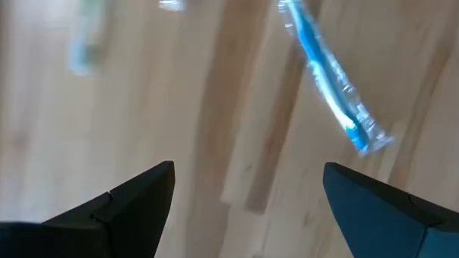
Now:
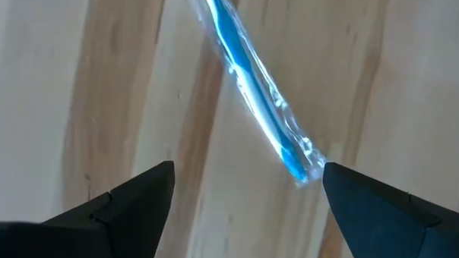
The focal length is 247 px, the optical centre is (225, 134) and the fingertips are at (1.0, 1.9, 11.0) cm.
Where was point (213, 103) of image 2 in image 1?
[294, 91]
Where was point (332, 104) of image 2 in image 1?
[397, 90]
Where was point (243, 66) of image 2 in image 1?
[318, 61]
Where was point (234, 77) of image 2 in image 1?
[311, 71]
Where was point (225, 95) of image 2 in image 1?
[304, 86]
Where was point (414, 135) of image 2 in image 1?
out of view
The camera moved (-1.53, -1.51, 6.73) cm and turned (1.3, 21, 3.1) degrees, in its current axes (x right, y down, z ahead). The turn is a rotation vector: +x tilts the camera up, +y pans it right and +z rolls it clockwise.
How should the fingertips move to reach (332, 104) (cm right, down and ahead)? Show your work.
In image 1: (397, 90)
Lens distortion: small
Corrected for the turn = (397, 90) rotated by (-1.3, -21, -3.1) degrees = (284, 97)
Parallax in x = 284 - 332 = -48 px
Pixels from centre = 284 - 225 = 59 px
Depth = (focal length * move right - pixels from centre * move ahead) / parallax = (247 * (-1.53) - 59 * 6.73) / (-48) = (-377.91 - 397.07) / (-48) = -774.98 / (-48) = 16.1 cm
Right of the camera = (x - centre x) * depth / focal length = (332 - 225) * 16.1 / 247 = 7.0 cm
Down from the camera = (y - centre y) * depth / focal length = (104 - 134) * 16.1 / 247 = -2.0 cm
Offset = (right, down, depth) - fingertips = (7.0, -2.0, 16.1) - (1.0, 1.9, 11.0) = (6.0, -3.9, 5.1) cm
Between the fingers? no
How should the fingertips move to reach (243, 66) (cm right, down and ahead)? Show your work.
In image 1: (318, 61)
Lens distortion: small
Corrected for the turn = (318, 61) rotated by (-1.3, -21, -3.1) degrees = (220, 69)
Parallax in x = 220 - 243 = -23 px
Pixels from centre = 220 - 225 = -5 px
Depth = (focal length * move right - pixels from centre * move ahead) / parallax = (247 * (-1.53) - (-5) * 6.73) / (-23) = (-377.91 - (-33.65)) / (-23) = -344.26 / (-23) = 15.0 cm
Right of the camera = (x - centre x) * depth / focal length = (243 - 225) * 15.0 / 247 = 1.1 cm
Down from the camera = (y - centre y) * depth / focal length = (66 - 134) * 15.0 / 247 = -4.1 cm
Offset = (right, down, depth) - fingertips = (1.1, -4.1, 15.0) - (1.0, 1.9, 11.0) = (0.1, -6.0, 4.0) cm
Between the fingers? no
